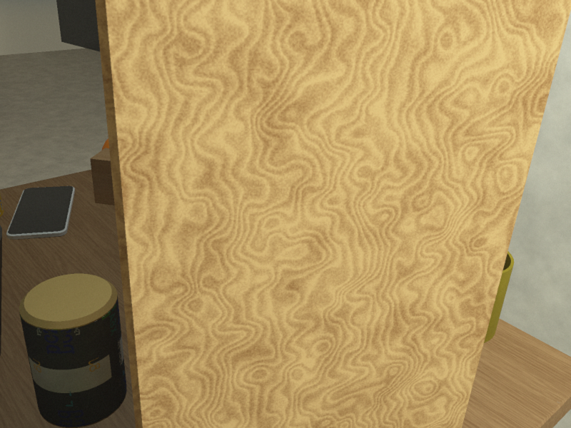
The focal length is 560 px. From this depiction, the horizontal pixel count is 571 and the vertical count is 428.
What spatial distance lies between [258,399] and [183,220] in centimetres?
12.0

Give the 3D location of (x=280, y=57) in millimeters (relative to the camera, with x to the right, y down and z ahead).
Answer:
(-2, -63, 228)

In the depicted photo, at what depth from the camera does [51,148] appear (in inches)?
108.11

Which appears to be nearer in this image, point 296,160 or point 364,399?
point 296,160

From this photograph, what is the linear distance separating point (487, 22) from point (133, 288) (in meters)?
0.198

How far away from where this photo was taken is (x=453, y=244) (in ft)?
0.985

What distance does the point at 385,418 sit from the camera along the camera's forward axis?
0.348 metres

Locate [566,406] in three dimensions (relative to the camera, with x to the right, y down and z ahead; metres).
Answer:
(0.268, 0.184, 0.537)

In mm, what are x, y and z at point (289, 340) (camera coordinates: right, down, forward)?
(2, 67, 296)

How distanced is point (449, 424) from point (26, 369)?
1.262 feet

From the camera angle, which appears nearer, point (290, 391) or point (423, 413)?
point (290, 391)

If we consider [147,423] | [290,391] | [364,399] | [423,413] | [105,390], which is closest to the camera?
[147,423]

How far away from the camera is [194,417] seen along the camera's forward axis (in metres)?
0.301

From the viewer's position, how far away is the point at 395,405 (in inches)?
13.58

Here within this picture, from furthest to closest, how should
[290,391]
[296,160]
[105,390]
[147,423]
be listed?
1. [105,390]
2. [290,391]
3. [147,423]
4. [296,160]

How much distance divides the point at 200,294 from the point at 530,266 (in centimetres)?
84.4

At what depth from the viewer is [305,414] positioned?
0.325 meters

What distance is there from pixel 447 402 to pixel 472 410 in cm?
17.4

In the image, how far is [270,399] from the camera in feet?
1.021

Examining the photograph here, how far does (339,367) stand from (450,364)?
0.247ft

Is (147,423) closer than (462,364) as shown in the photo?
Yes

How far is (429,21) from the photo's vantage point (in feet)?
0.786

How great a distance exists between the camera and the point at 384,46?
0.783 feet
